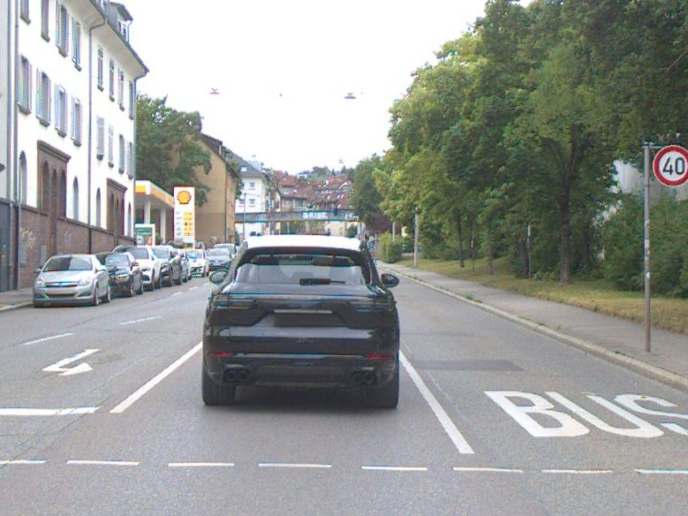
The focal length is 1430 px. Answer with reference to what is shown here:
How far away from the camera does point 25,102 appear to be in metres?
50.5

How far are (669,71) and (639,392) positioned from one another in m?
9.67

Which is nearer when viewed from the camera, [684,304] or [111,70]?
[684,304]

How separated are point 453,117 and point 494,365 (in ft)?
121

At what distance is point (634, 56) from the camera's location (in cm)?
2521

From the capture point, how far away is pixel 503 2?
44.0 m

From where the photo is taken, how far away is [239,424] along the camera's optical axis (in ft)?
42.4

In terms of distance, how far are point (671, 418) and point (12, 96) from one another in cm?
3730

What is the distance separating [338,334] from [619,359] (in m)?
8.63

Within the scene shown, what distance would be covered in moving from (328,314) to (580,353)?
10.3m

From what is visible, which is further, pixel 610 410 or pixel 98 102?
pixel 98 102

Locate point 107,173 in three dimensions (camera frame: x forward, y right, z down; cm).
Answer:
(6830, -1132, -385)

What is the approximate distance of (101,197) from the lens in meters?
67.1

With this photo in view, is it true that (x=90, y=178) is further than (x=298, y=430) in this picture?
Yes

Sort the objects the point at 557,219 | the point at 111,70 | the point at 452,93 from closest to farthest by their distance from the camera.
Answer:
the point at 557,219 < the point at 452,93 < the point at 111,70

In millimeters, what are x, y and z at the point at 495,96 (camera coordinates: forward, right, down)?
(43463, 4609, -4699)

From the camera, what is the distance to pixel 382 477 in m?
10.1

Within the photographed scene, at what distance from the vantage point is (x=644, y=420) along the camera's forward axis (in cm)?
1386

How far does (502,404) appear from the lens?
49.8 feet

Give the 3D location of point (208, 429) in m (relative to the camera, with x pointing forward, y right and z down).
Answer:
(12.58, -1.19, 1.44)

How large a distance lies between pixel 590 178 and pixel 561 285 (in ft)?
29.2

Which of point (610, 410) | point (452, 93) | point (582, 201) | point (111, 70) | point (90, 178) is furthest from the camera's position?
point (111, 70)

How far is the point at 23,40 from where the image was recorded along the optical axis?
163 ft
